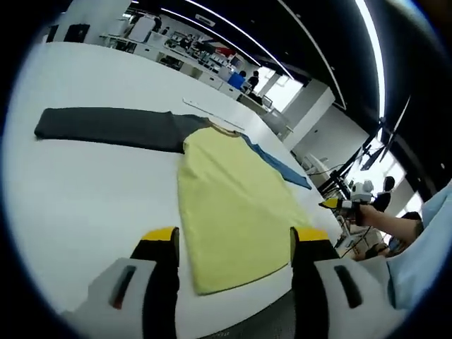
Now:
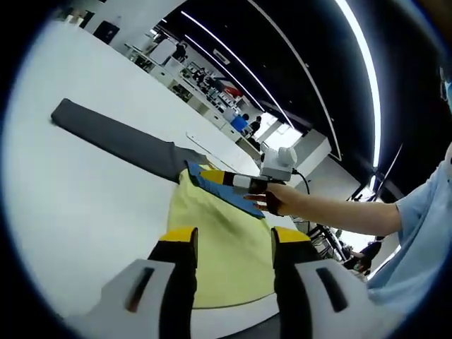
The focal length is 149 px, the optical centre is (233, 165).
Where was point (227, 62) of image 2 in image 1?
[213, 24]
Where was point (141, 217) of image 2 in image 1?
[149, 201]
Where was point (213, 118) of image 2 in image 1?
[209, 80]
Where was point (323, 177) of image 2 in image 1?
[330, 127]
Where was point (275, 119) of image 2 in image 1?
[273, 72]
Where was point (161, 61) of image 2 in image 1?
[142, 39]
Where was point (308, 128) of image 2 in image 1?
[309, 78]
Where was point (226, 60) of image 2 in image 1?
[211, 22]
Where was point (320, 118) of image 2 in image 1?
[320, 67]
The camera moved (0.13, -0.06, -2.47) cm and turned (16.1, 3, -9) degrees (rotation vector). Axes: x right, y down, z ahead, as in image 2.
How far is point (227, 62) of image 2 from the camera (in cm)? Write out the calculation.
Match in image 1: (213, 24)
Lens distortion: too large to triangulate
Depth: about 511.5 cm
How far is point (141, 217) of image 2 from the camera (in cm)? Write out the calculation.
Match in image 1: (149, 201)
Lens distortion: too large to triangulate
Depth: about 16.8 cm
